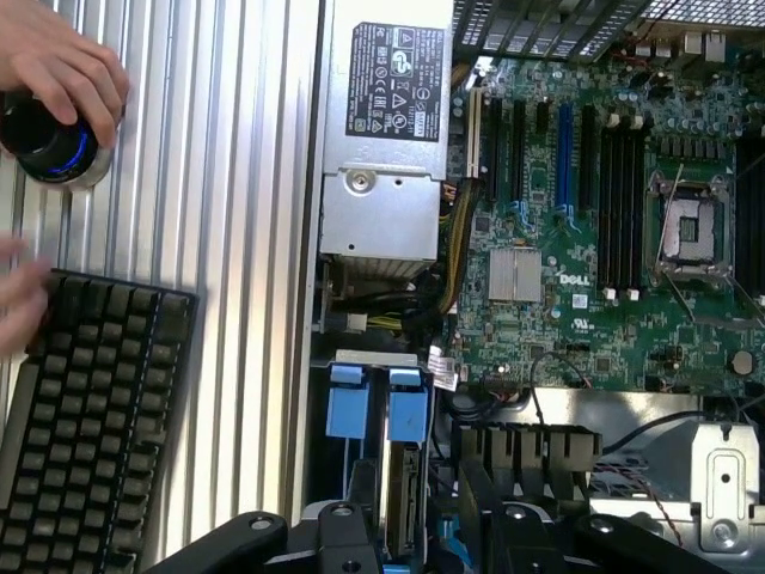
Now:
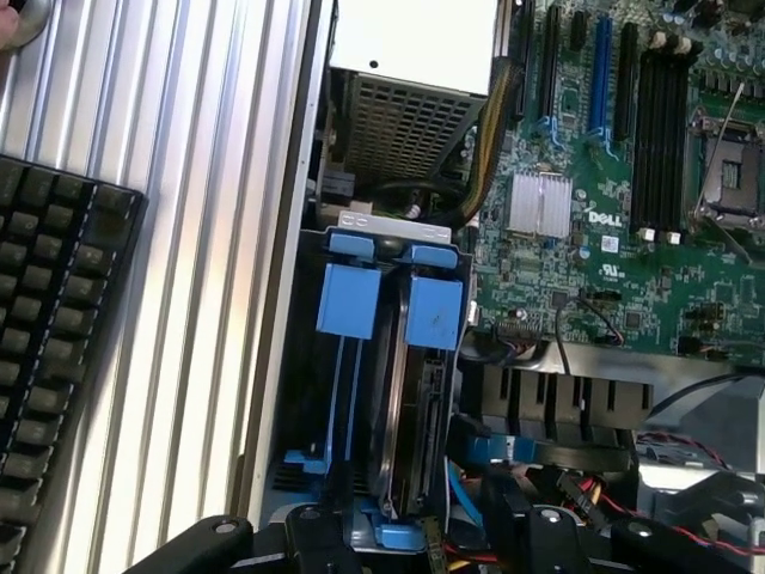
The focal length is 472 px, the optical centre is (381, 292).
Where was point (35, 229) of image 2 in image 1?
[120, 334]
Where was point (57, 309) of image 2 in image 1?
[142, 392]
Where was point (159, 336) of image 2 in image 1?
[217, 402]
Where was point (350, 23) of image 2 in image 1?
[332, 218]
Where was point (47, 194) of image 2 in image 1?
[126, 307]
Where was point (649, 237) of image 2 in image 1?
[611, 296]
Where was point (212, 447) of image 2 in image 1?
[264, 485]
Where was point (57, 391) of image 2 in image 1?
[148, 455]
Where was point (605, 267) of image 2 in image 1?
[576, 321]
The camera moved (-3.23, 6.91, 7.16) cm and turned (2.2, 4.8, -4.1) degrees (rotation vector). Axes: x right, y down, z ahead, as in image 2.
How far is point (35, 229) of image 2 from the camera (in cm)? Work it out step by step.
In image 1: (120, 334)
Lens distortion: small
Corrected for the turn = (120, 334) rotated by (-2.2, -4.8, 4.1) degrees = (61, 334)
Parallax in y = 334 − 229 = 105 px
Pixels from centre = 334 − 292 = 42 px
Depth = (focal length × move down − pixels from centre × move ahead) ÷ parallax = (472 × 6.91 − 42 × 7.16) ÷ 105 = (3261.52 − 300.72) ÷ 105 = 2960.8 ÷ 105 = 28.2 cm
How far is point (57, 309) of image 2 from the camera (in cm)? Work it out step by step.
In image 1: (142, 392)
Lens distortion: small
Corrected for the turn = (142, 392) rotated by (-2.2, -4.8, 4.1) degrees = (80, 397)
Parallax in y = 397 − 309 = 88 px
Pixels from centre = 397 − 292 = 105 px
Depth = (focal length × move down − pixels from centre × move ahead) ÷ parallax = (472 × 6.91 − 105 × 7.16) ÷ 88 = (3261.52 − 751.8) ÷ 88 = 2509.72 ÷ 88 = 28.5 cm
